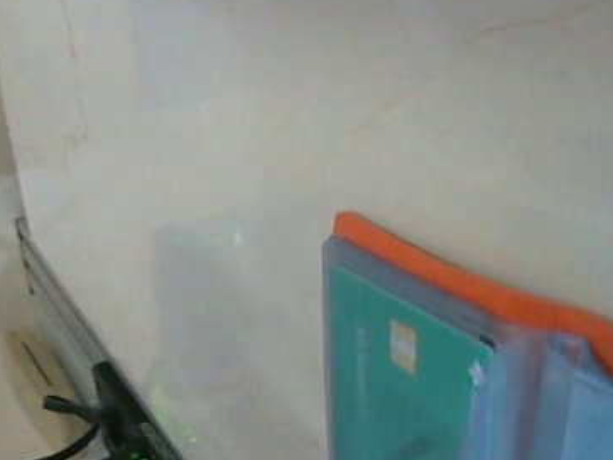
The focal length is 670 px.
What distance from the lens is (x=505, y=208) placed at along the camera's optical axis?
12.3 centimetres

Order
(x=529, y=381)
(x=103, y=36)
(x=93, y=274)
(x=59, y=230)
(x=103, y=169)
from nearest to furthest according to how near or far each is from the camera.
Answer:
(x=529, y=381) → (x=103, y=36) → (x=103, y=169) → (x=93, y=274) → (x=59, y=230)

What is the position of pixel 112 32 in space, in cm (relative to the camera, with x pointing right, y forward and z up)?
(-7.9, 27.8, 8.0)

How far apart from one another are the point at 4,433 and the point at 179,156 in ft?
1.737

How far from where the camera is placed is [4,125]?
0.561 meters

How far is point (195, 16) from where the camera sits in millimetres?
210

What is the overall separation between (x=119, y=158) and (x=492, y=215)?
22.6 centimetres

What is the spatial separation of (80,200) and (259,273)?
217 mm

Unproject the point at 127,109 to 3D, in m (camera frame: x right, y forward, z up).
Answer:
(-0.075, 0.286, 0.051)

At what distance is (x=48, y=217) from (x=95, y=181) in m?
0.152

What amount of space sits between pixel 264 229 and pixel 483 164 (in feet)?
0.314

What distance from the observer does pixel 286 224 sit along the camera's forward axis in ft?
0.637

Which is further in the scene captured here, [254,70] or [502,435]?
[254,70]

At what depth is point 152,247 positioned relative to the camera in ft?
1.006

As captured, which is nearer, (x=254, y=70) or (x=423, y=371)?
(x=423, y=371)

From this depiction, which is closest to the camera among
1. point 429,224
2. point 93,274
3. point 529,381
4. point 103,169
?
point 529,381

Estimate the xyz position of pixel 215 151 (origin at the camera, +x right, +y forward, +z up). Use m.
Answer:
(-0.030, 0.223, 0.026)

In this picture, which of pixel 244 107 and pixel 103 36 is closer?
pixel 244 107

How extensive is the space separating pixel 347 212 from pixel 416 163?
0.031m

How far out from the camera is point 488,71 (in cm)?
11.9

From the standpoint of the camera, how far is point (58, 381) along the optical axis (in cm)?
55.0

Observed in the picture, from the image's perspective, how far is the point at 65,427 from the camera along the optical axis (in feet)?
1.687

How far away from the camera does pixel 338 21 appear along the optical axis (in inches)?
5.96
